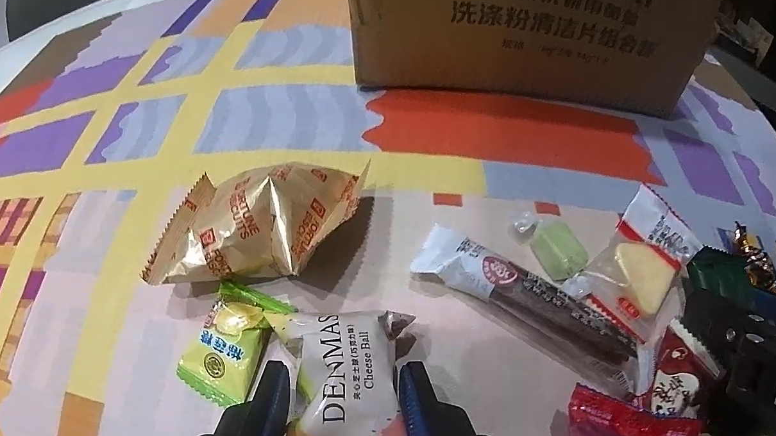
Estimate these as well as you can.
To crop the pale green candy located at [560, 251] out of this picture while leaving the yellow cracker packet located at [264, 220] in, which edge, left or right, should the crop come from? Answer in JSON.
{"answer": "right"}
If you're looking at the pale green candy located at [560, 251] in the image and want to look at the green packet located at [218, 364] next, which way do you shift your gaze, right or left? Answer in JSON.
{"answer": "left"}
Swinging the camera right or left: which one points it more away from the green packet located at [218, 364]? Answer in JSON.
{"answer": "right"}
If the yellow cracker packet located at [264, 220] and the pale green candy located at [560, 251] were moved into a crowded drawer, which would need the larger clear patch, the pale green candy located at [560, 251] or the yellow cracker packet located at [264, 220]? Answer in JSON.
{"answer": "the yellow cracker packet"}
